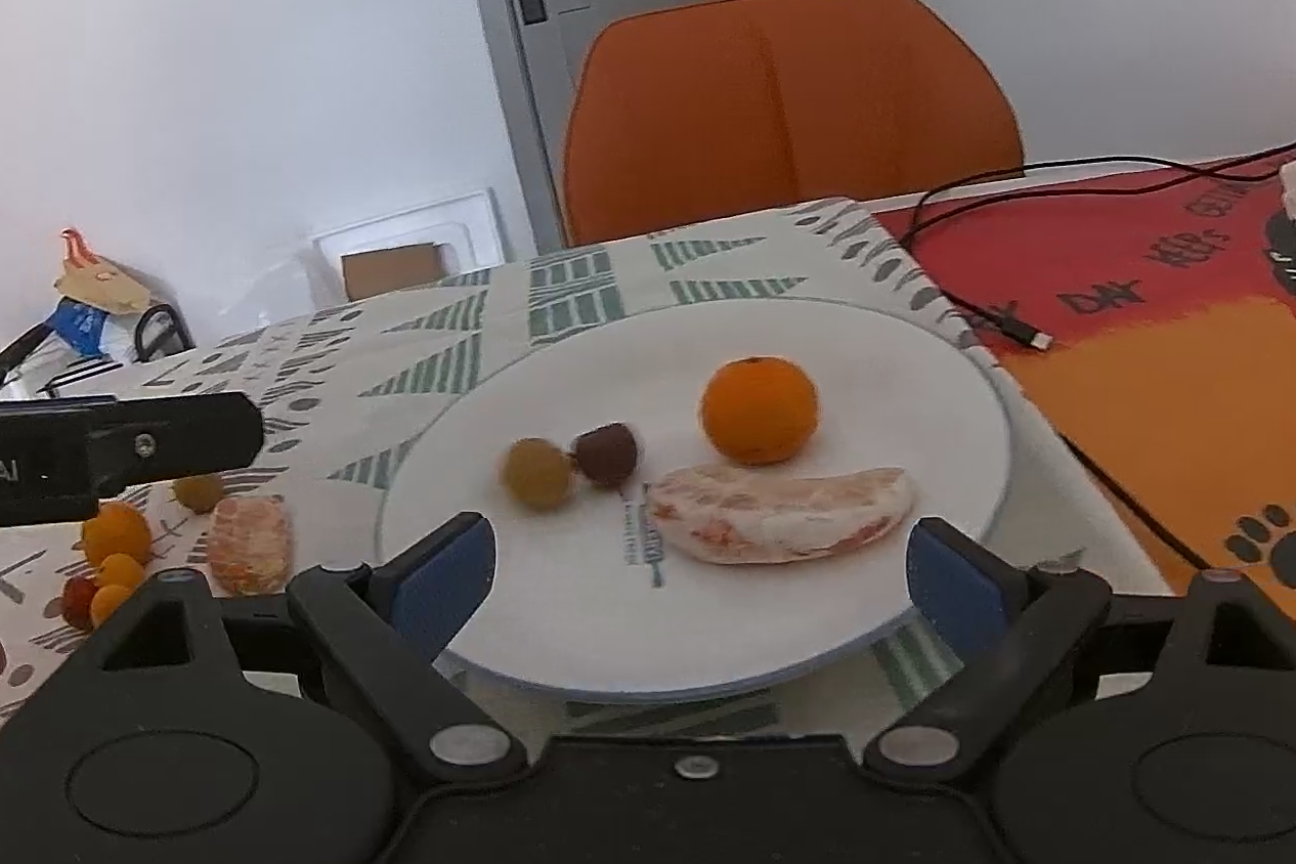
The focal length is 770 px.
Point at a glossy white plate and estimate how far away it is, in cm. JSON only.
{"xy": [598, 615], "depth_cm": 22.2}
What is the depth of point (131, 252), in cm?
160.1
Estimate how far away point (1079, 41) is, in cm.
93.1
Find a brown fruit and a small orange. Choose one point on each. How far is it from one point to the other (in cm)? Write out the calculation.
Brown fruit: pixel (534, 472), depth ≈ 26.4 cm
Small orange: pixel (757, 412), depth ≈ 26.7 cm
Gap in the image plane ≈ 8.1 cm
Depth gap = 26.7 − 26.4 = 0.3 cm
Total distance = √(gap in the image plane² + depth gap²) = √(8.1² + 0.3²) = 8.1 cm
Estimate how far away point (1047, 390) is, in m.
0.304
